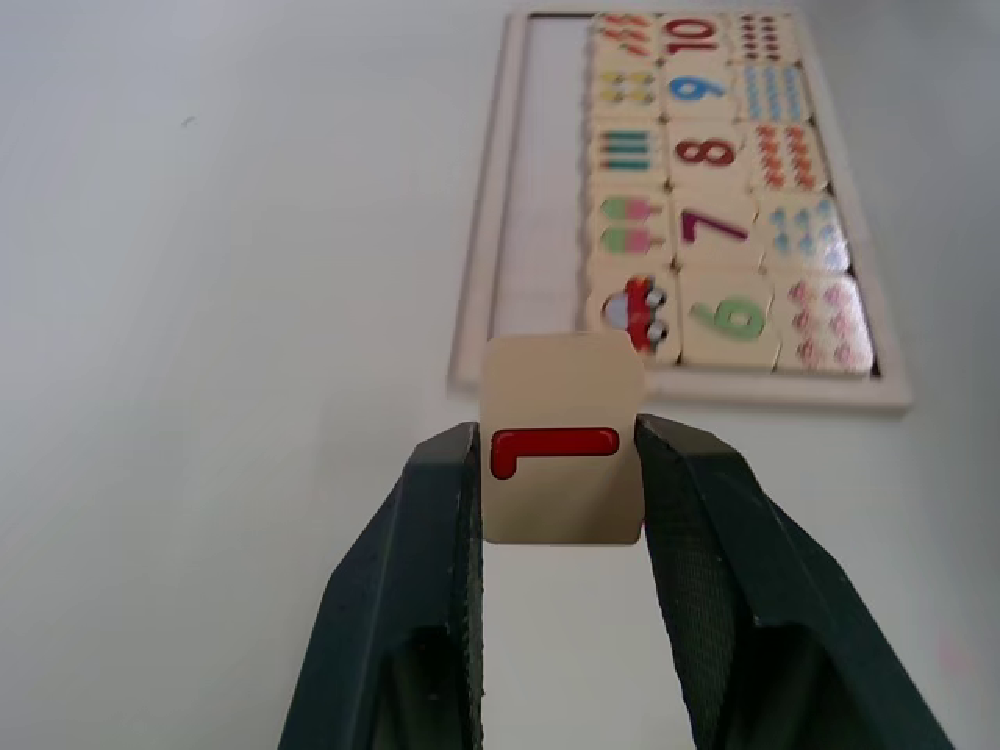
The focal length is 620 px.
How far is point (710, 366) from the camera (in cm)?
19.3
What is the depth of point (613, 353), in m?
0.10
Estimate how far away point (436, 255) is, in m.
0.23
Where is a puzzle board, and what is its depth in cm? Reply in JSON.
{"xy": [667, 202], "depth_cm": 22.6}
